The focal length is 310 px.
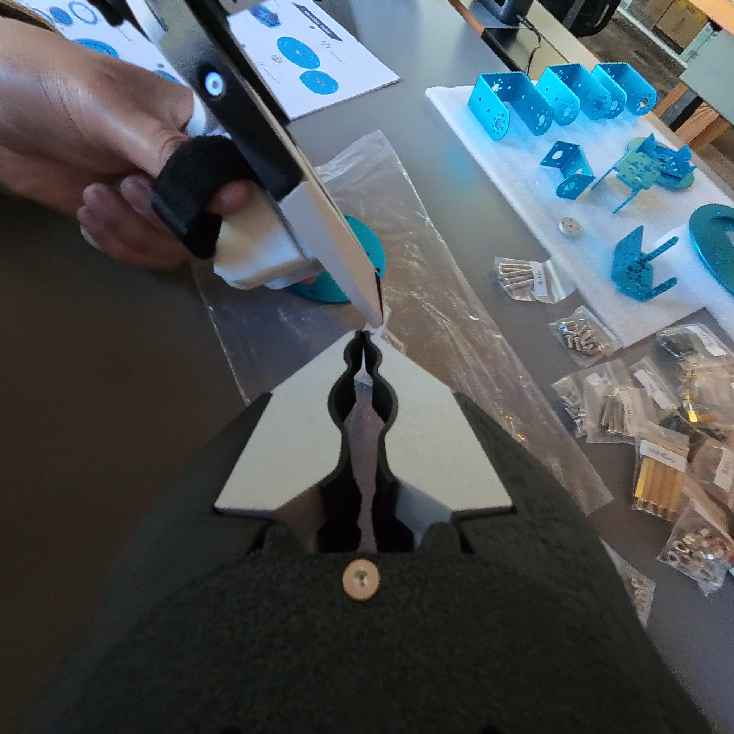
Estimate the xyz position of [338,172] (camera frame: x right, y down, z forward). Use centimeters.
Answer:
(-2.3, -15.6, 24.6)

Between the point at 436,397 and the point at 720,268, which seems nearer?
the point at 436,397

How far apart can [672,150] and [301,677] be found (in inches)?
21.50

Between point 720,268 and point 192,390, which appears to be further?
point 720,268

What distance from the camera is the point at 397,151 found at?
0.28m

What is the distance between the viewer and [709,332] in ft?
0.82

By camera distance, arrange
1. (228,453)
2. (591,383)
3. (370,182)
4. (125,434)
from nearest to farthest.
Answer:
(228,453) < (125,434) < (591,383) < (370,182)

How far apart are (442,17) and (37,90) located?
492 mm

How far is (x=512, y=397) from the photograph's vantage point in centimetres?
20.1

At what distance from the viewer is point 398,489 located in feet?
0.23

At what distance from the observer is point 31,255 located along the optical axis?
0.584ft

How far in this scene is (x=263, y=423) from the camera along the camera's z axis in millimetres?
85

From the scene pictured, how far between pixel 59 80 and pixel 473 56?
439 millimetres

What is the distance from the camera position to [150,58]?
25.6 centimetres

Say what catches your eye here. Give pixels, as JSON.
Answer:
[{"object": "small packet", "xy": [376, 328]}]

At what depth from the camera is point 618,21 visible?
2.79m

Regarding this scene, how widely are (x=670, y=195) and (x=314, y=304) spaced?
0.40 meters

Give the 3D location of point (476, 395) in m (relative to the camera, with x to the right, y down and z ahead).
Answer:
(0.070, 0.018, 0.197)
